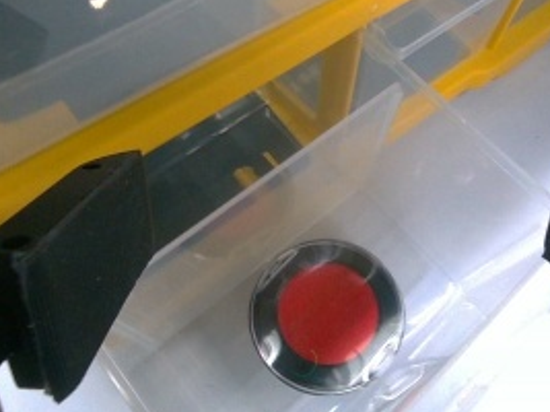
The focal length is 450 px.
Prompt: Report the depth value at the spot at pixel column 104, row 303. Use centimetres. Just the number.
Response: 7.9

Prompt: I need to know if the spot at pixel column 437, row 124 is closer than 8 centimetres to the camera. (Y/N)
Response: N

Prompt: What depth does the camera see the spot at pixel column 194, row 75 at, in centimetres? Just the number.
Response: 11.7

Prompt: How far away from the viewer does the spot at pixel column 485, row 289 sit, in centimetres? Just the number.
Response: 21.3

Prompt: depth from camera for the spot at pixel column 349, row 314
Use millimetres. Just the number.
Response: 176

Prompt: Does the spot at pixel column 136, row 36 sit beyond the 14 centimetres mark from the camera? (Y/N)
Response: N

